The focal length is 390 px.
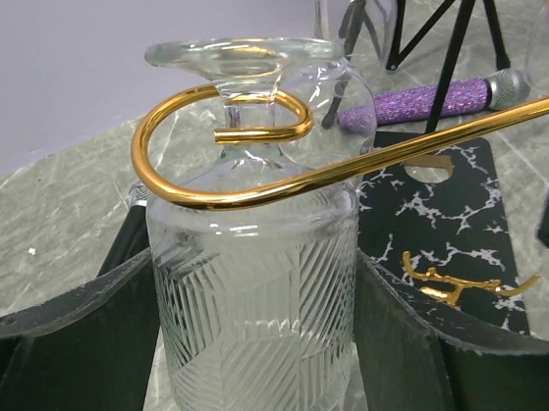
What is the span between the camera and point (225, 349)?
116 millimetres

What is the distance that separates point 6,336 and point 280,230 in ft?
0.212

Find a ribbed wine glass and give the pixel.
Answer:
(257,308)

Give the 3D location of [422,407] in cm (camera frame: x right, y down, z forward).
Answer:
(3.0, 4.1, 7.6)

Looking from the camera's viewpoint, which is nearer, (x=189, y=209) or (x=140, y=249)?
(x=189, y=209)

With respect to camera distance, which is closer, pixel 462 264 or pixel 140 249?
pixel 462 264

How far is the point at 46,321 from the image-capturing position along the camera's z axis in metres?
0.077

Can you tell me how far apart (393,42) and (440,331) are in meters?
0.555

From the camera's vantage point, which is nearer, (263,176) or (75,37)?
(263,176)

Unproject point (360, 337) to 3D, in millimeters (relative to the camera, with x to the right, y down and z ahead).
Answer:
(30, 45, 130)

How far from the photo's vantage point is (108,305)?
9.4 cm

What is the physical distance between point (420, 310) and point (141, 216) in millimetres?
344

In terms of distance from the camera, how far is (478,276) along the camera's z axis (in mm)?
325

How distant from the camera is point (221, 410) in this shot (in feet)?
0.400

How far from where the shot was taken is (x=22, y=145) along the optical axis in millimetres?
520

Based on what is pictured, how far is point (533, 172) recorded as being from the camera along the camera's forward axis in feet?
1.386

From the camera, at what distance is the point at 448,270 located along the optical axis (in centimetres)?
33.1

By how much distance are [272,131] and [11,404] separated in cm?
8.1
